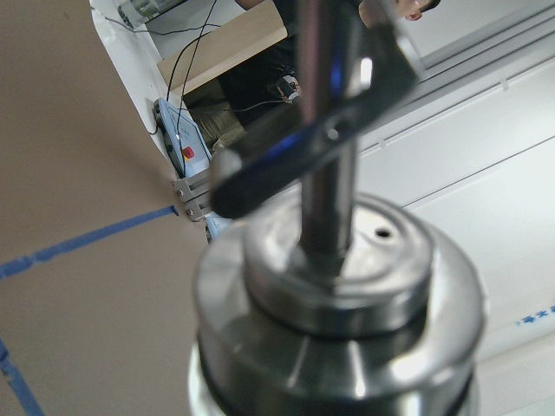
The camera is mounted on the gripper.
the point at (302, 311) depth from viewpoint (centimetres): 11.1
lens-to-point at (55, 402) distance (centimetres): 26.4
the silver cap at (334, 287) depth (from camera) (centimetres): 11.3
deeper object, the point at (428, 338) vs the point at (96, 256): point at (96, 256)
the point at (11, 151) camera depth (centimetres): 33.3
